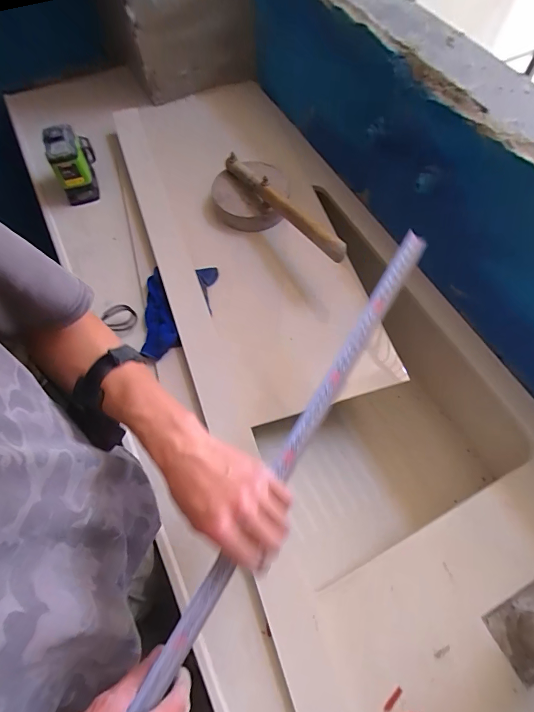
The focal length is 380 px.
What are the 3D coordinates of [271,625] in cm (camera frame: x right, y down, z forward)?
(0.6, 34.2, 47.6)

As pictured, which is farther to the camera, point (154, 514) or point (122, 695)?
point (154, 514)

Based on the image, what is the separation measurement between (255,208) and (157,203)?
246 millimetres

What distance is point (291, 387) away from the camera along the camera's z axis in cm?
91.7

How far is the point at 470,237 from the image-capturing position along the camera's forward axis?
2.055 ft

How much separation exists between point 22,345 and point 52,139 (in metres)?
0.60

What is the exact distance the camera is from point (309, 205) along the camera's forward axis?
86.8 cm

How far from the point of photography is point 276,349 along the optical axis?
0.91 metres

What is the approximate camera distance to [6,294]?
0.33 m

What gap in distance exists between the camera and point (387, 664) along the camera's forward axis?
0.46m

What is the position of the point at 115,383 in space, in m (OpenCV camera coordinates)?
(-0.157, 0.029, 0.388)

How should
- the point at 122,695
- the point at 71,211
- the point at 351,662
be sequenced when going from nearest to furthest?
the point at 122,695
the point at 351,662
the point at 71,211

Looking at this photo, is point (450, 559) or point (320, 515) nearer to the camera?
point (450, 559)

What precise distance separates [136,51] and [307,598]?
1198mm

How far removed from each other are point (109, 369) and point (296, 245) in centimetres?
46.2

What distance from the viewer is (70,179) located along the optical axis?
77.9 centimetres

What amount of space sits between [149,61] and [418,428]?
3.486 ft

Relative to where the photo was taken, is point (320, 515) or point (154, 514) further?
point (320, 515)

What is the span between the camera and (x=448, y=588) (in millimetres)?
497

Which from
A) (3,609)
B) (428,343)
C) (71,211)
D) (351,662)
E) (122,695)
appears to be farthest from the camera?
(71,211)

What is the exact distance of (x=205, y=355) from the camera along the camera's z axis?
939 millimetres

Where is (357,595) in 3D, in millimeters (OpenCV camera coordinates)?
(117, 312, 489)

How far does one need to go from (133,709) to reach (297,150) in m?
1.08
